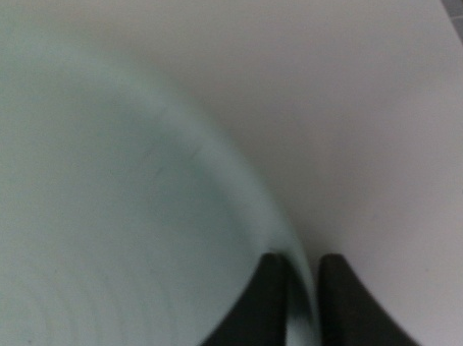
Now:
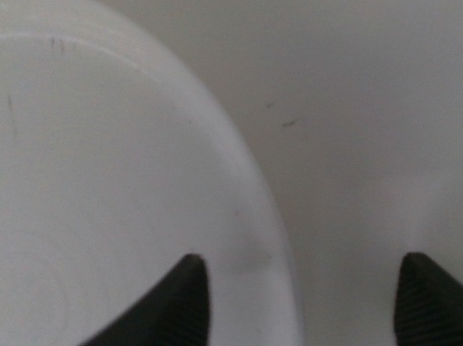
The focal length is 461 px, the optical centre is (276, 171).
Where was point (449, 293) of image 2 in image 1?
on the gripper
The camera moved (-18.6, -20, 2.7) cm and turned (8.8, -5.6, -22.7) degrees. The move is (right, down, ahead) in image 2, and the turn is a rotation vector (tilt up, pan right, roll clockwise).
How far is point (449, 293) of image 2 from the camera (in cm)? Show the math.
Same point in image 1: it moves with the camera, so can't triangulate
Estimated depth ≈ 9.5 cm
